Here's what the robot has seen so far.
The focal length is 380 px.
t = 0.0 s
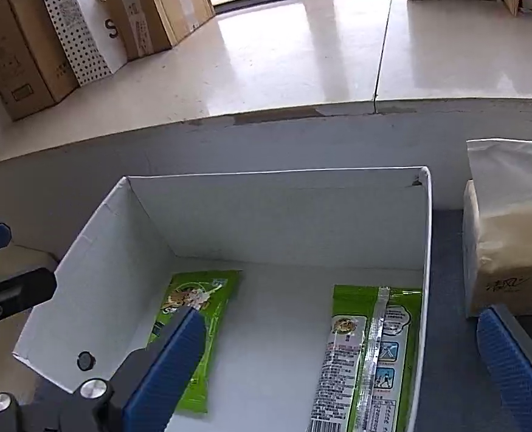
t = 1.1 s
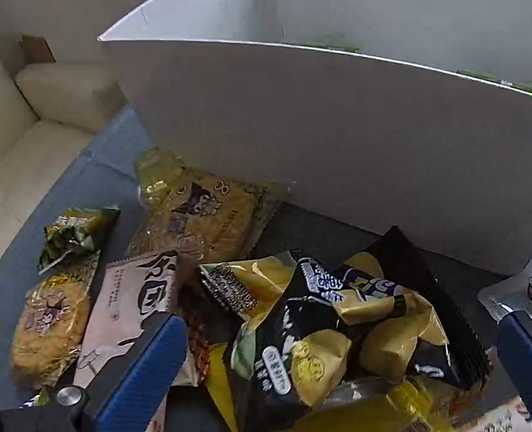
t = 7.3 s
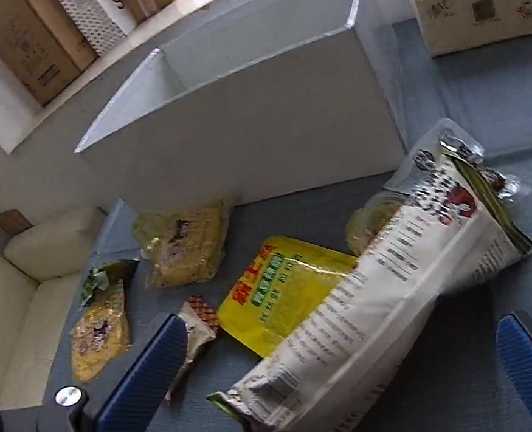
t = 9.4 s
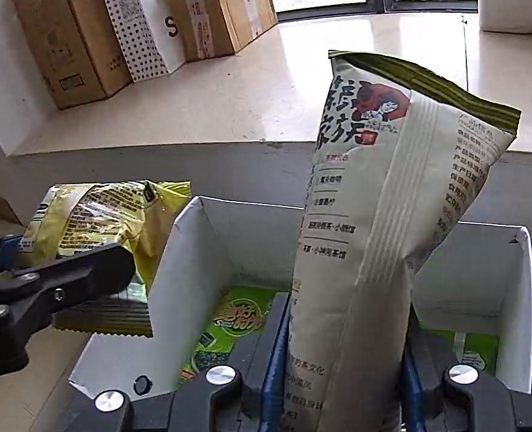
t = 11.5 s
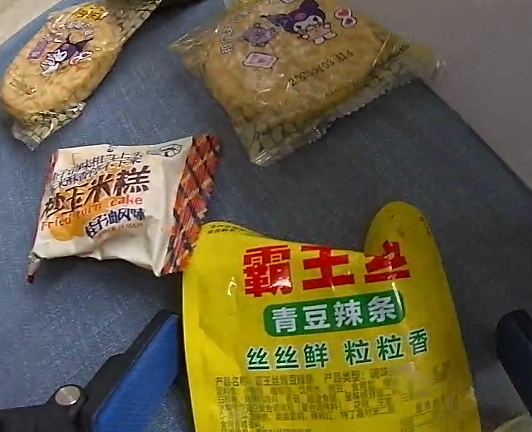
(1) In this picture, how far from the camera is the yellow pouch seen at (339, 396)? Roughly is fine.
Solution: I'd estimate 9 cm.
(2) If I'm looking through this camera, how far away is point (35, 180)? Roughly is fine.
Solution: It's roughly 16 cm from the lens.
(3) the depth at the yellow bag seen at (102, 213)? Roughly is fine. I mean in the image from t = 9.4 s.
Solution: The yellow bag seen at (102, 213) sits about 17 cm away.
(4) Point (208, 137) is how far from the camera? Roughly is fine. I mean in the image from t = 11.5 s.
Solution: 15 cm, roughly.
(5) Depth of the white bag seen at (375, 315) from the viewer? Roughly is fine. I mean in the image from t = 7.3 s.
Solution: Estimated at 15 cm.
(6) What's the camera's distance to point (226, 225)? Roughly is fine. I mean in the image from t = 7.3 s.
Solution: About 31 cm.
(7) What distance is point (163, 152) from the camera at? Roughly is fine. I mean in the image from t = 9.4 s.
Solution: Somewhere near 46 cm.
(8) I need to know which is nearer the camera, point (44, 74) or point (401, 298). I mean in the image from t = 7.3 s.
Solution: Point (401, 298), I think.
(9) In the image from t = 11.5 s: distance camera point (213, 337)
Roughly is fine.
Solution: The camera is 10 cm from point (213, 337).
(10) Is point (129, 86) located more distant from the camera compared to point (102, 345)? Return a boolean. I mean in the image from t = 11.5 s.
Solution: True
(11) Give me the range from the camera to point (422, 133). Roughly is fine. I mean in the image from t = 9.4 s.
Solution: Looks like 10 cm.
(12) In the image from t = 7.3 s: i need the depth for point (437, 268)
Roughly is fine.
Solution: 15 cm.
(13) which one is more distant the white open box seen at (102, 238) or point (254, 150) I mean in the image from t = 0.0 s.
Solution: Point (254, 150) is further away.
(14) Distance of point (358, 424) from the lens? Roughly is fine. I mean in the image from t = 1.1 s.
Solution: Somewhere near 15 cm.
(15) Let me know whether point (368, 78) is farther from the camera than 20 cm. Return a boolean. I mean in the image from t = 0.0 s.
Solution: True
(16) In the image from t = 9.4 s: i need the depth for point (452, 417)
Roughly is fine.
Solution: About 6 cm.
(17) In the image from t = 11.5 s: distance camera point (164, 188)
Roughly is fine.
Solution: Its depth is about 13 cm.
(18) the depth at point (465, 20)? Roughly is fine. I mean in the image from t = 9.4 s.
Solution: The depth is 56 cm.
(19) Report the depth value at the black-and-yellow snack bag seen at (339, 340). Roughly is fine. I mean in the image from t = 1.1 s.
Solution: 13 cm.
